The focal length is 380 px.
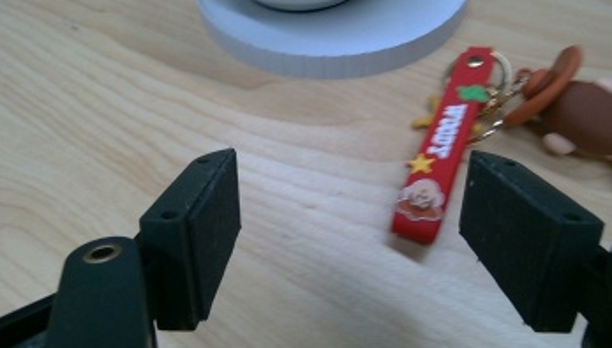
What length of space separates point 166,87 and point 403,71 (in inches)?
4.91

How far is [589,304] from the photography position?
67mm

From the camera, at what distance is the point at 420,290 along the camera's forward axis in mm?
138

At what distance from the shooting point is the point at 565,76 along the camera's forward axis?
0.15 meters

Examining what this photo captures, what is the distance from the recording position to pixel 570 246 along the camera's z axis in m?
0.07

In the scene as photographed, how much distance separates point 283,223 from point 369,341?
0.05 metres

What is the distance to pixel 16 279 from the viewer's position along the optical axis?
0.498 ft

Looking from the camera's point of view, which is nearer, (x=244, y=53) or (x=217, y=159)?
(x=217, y=159)

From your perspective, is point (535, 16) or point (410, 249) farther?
point (535, 16)

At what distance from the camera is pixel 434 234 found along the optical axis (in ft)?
0.46

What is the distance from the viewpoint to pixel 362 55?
18.8cm

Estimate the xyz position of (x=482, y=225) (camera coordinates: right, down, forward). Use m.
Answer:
(0.043, 0.012, 0.092)

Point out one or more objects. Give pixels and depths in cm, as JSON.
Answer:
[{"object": "red keychain strap", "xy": [441, 151], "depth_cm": 15.2}, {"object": "small brown figure charm", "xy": [593, 121], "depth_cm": 14.6}]

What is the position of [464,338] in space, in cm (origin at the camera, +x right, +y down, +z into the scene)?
(5.4, 5.5, 12.8)

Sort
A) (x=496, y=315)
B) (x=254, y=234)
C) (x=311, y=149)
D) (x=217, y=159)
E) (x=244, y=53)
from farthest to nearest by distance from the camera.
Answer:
(x=244, y=53) > (x=311, y=149) > (x=254, y=234) > (x=496, y=315) > (x=217, y=159)

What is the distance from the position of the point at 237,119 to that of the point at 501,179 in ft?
0.43

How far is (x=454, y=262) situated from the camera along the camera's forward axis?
14.2 centimetres

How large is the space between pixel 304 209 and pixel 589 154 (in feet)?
0.39
